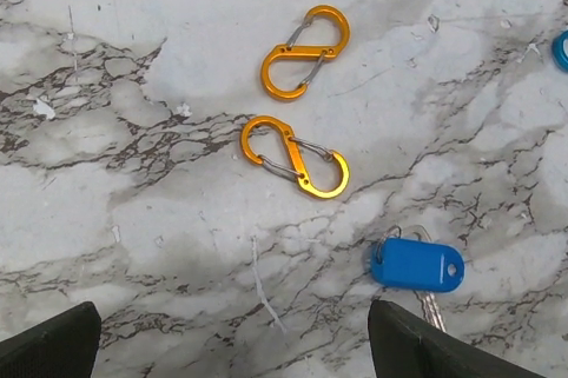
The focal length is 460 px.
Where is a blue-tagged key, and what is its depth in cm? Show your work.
Pixel: (402, 263)
Edge pixels: (414, 289), (420, 242)
Span in pixels = √((420 − 414)² + (289 − 242)²) = 47 px
True span ≈ 2.1 cm
Distance from the camera = focal length × true span ÷ span in pixels = 460 × 2.1 ÷ 47 = 20.6 cm
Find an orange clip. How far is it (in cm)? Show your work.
Pixel: (284, 51)
Edge pixels: (289, 39), (320, 66)
Span in pixels = √((320 − 289)² + (66 − 39)²) = 41 px
True span ≈ 1.8 cm
Distance from the camera = focal length × true span ÷ span in pixels = 460 × 1.8 ÷ 41 = 20.2 cm
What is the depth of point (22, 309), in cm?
17.7
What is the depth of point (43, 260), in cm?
18.0
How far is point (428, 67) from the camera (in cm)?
22.2
